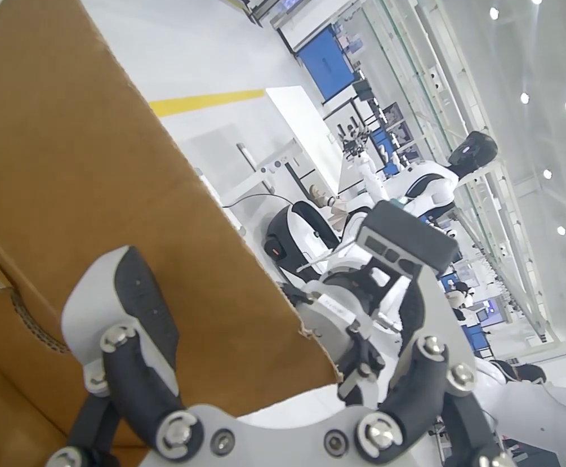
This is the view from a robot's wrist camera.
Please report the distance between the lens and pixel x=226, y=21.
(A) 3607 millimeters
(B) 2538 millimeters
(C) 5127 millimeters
(A)
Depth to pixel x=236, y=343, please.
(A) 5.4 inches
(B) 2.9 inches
(A)
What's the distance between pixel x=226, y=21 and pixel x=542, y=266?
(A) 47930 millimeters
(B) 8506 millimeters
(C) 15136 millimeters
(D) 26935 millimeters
(B)
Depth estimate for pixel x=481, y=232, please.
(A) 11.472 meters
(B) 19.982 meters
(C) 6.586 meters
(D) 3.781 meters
(C)
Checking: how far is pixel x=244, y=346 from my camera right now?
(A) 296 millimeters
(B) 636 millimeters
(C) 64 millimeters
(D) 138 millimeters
(D)
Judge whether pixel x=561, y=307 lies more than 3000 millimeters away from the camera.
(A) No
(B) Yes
(B)
